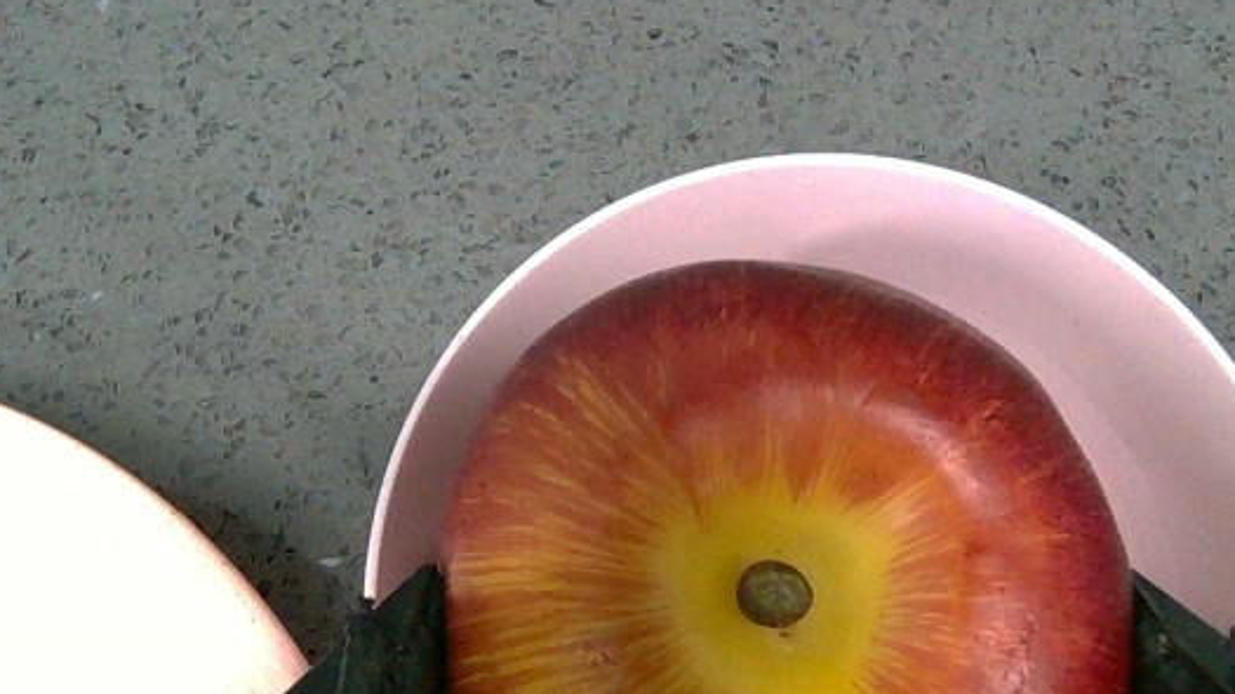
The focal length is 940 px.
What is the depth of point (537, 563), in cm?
8.7
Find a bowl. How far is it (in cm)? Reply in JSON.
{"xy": [1184, 445], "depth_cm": 12.9}
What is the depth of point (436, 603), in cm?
9.1
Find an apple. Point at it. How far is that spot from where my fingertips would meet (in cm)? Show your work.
Where the fingertips would meet: pixel (778, 607), depth ~ 10.2 cm
Apple: pixel (782, 551), depth ~ 8.7 cm
Ahead = object depth - fingertip depth = 8.7 - 10.2 = -1.5 cm
Right of the fingertips ~ -0.1 cm
Down from the fingertips ~ -0.8 cm
Distance = sqrt(ahead**2 + right**2 + down**2) = sqrt((-1.5)**2 + (-0.1)**2 + (-0.8)**2) = 1.7 cm
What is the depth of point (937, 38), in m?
0.196
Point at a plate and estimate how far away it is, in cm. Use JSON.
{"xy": [102, 645], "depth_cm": 13.6}
